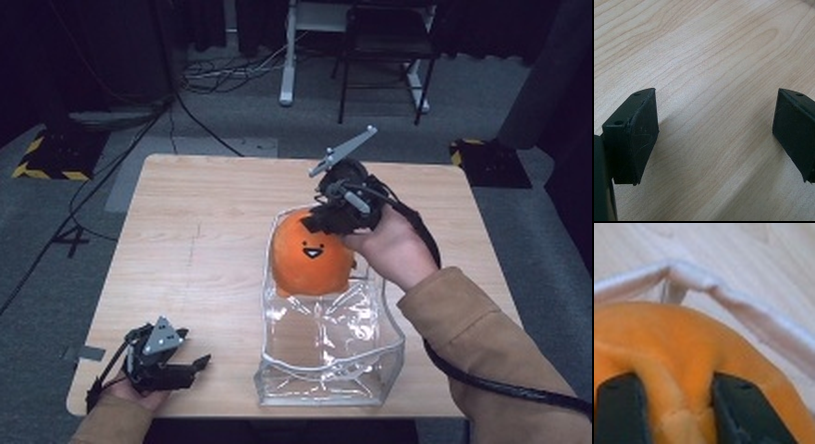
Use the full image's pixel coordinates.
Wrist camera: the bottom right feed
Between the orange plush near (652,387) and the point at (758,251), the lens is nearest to the orange plush near (652,387).
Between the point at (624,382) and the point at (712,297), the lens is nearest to the point at (624,382).
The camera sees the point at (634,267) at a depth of 39 cm.
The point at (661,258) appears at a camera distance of 40 cm.
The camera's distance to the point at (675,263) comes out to 39 cm.
